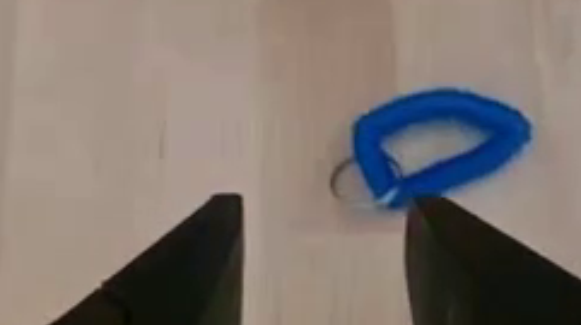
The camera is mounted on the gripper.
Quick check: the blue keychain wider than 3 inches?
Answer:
no
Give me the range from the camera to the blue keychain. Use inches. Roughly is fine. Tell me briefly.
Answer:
Close to 10 inches.
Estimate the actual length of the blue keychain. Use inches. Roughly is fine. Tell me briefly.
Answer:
close to 2 inches
